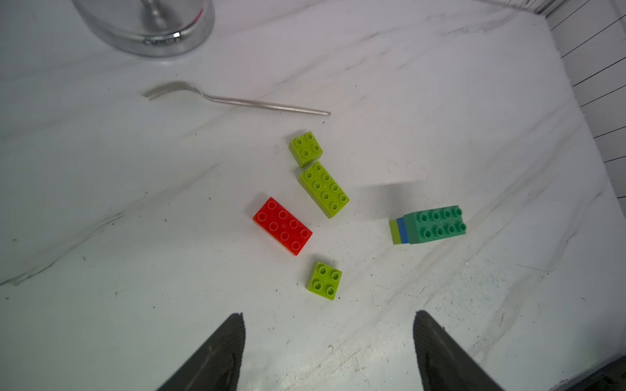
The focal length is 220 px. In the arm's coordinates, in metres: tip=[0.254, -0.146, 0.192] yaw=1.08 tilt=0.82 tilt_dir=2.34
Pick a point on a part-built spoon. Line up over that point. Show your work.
Part-built spoon: at (435, 225)
Going straight down, the gripper lands at: (277, 288)
Gap right in the image ≈ 0.163 m
Gap up in the image ≈ 0.063 m
Image right, in the arm's axes = (cos(yaw), sin(yaw)) = (cos(1.08), sin(1.08)) = (0.471, 0.882)
Image up, in the arm's axes = (-sin(yaw), cos(yaw)) = (-0.882, 0.471)
Move = gap right × image right + gap up × image up = 0.163 × (0.471, 0.882) + 0.063 × (-0.882, 0.471) = (0.021, 0.173) m
Goal = tip + move = (0.254, -0.146) + (0.021, 0.173) = (0.275, 0.027) m
Distance to move = √(0.021² + 0.173²) = 0.174 m
Lined up to begin with (within 0.02 m)? 0.174 ≥ 0.02, so no
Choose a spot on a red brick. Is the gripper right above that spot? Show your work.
Red brick: at (282, 225)
Going straight down, the gripper lands at: (277, 288)
Gap right in the image ≈ -0.001 m
Gap up in the image ≈ 0.065 m
Image right, in the arm's axes = (cos(yaw), sin(yaw)) = (cos(1.08), sin(1.08)) = (0.471, 0.882)
Image up, in the arm's axes = (-sin(yaw), cos(yaw)) = (-0.882, 0.471)
Move = gap right × image right + gap up × image up = -0.001 × (0.471, 0.882) + 0.065 × (-0.882, 0.471) = (-0.058, 0.030) m
Goal = tip + move = (0.254, -0.146) + (-0.058, 0.030) = (0.196, -0.116) m
Distance to move = √((-0.058)² + 0.030²) = 0.065 m
Lined up (within 0.02 m)? 0.065 ≥ 0.02, so no
